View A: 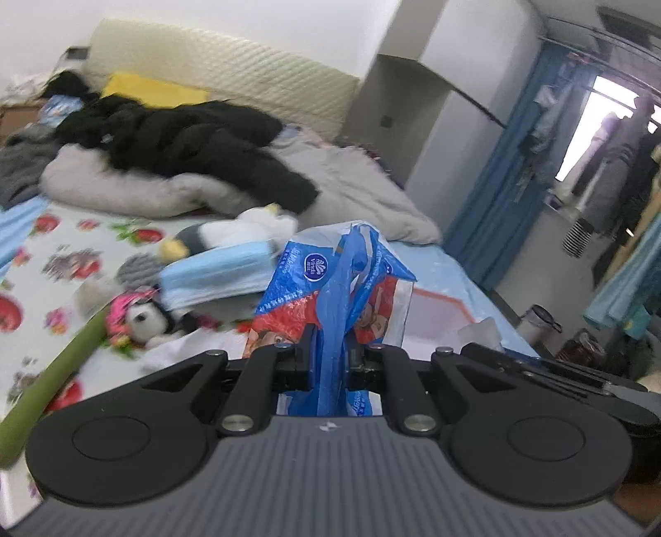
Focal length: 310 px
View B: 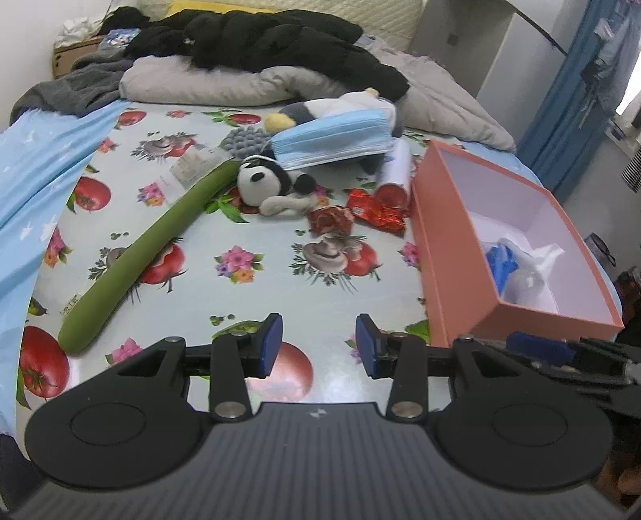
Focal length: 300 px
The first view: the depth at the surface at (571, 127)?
111.1 cm from the camera.
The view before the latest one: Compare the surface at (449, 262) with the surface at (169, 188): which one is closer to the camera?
The surface at (169, 188) is closer.
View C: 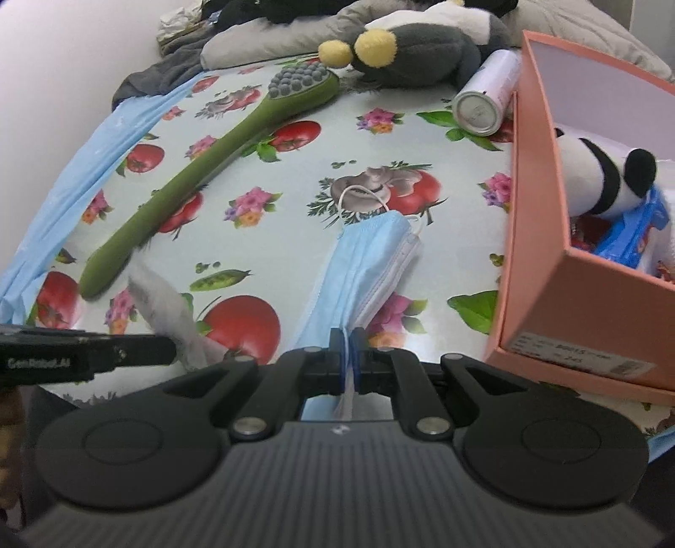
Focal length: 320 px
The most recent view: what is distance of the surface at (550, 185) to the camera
Close to 11.2 cm.
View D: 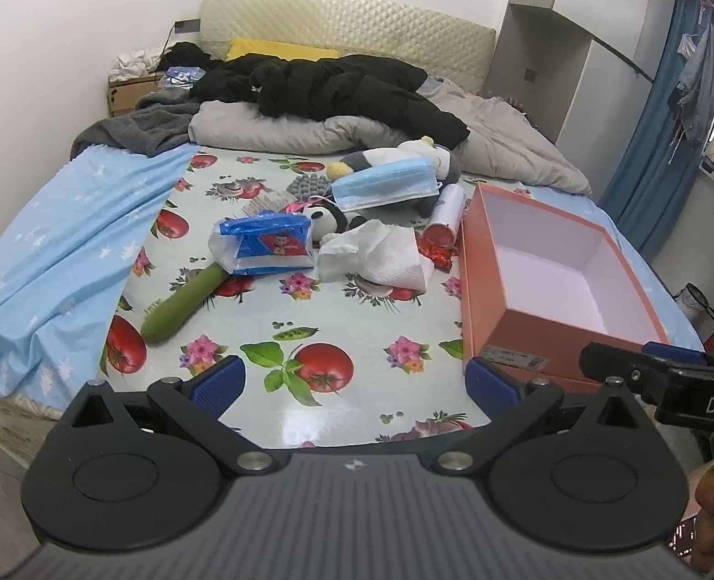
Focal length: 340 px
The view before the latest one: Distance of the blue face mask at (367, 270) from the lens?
Roughly 18.9 cm from the viewpoint.
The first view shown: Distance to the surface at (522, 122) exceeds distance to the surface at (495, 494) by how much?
Around 192.1 cm deeper.
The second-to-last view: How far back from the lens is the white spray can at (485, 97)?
It's 27.5 cm away.
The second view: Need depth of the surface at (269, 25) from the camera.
It's roughly 64.4 cm from the lens.
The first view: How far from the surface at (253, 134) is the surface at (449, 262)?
Approximately 81.6 cm.
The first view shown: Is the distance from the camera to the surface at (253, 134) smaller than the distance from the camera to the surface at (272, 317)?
no
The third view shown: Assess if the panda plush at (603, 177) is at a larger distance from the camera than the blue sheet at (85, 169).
no
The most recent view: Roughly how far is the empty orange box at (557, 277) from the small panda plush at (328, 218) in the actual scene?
It comes to 46.5 cm.
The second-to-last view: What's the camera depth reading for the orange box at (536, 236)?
The camera is 12.7 cm from the orange box at (536, 236).
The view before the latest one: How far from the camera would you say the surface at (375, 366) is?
The surface at (375, 366) sits about 10.6 cm away.
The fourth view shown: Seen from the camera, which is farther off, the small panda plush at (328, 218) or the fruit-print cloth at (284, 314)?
The small panda plush is further away.
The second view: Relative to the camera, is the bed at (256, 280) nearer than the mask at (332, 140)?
yes
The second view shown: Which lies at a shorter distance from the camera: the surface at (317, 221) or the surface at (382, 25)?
The surface at (317, 221) sits closer.
